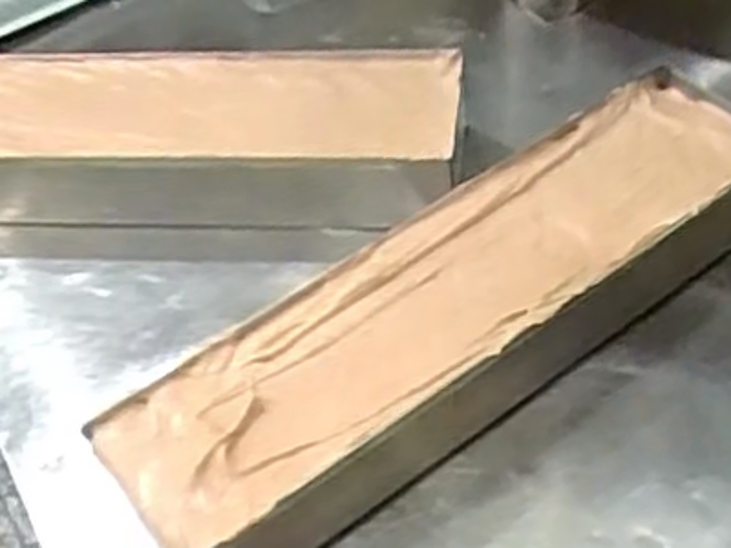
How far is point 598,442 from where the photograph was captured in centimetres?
60.2

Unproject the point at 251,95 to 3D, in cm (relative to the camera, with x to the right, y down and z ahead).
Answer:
(-7.4, -11.5, 74.2)

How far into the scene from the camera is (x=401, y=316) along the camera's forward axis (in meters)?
0.596

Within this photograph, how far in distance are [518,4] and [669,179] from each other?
0.265m

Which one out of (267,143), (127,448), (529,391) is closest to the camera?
(127,448)

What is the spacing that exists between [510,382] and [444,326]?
0.162 feet

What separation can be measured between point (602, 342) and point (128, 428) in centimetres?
25.8

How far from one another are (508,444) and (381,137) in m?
0.195

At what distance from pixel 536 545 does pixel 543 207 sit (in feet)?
0.620

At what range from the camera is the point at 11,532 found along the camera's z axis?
1553 millimetres

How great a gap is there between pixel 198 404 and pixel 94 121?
25.5 cm

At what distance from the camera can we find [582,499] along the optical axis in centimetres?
58.1

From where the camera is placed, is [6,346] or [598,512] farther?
[6,346]

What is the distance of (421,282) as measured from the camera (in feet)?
2.000

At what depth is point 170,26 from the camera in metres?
0.900

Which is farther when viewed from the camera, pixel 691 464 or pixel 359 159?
pixel 359 159

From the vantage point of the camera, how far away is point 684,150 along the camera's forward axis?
666mm

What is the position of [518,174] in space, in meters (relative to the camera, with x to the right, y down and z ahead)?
(0.087, -0.057, 0.655)

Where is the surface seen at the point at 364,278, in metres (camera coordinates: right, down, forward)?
(0.000, 0.002, 0.609)

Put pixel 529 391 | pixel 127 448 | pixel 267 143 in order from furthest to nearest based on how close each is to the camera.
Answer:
pixel 267 143, pixel 529 391, pixel 127 448

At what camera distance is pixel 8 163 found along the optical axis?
71.6 centimetres

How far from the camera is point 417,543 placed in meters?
0.576

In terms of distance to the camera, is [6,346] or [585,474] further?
[6,346]
